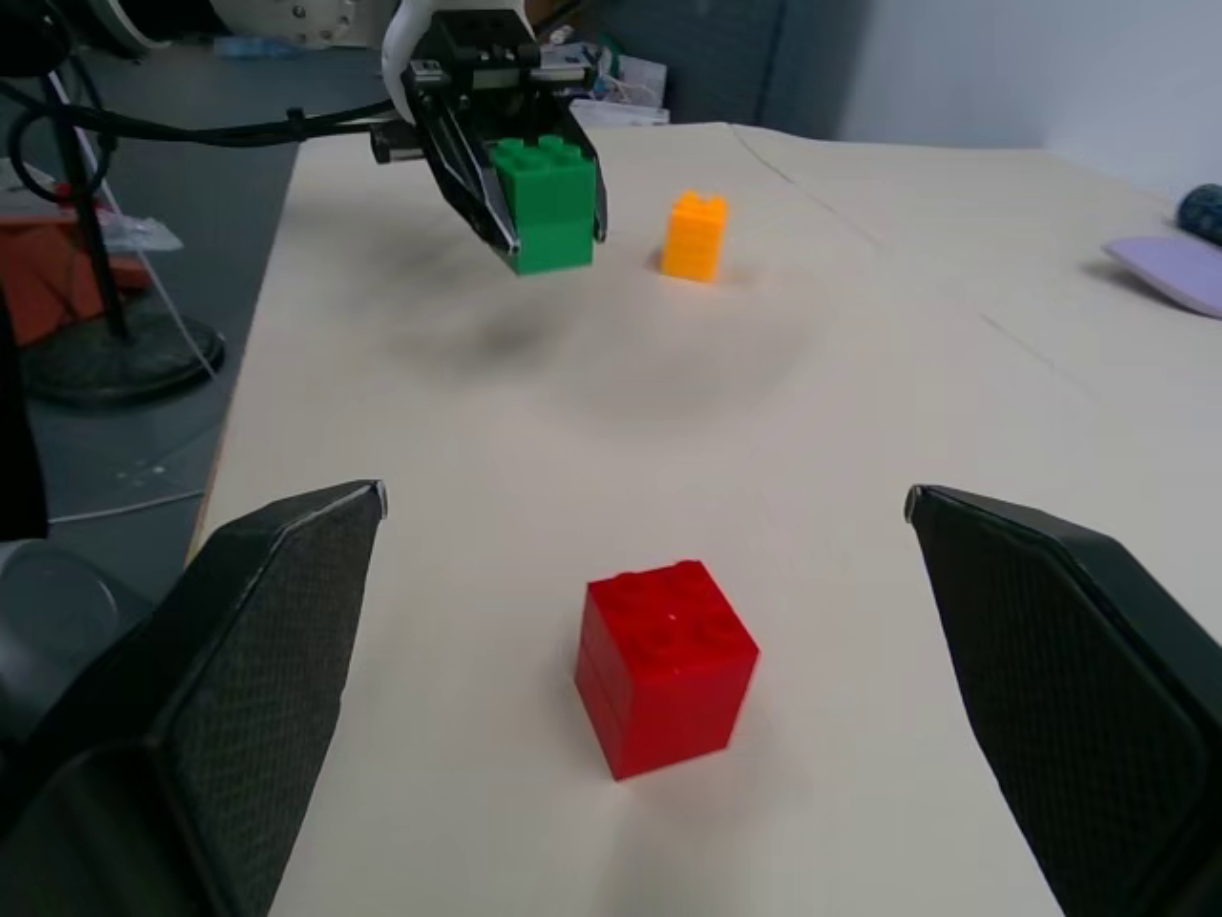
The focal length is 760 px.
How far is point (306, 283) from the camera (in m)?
0.36
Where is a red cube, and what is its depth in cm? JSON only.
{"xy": [669, 654], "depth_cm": 16.1}
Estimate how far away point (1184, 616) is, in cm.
6.4
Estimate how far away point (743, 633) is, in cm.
16.6
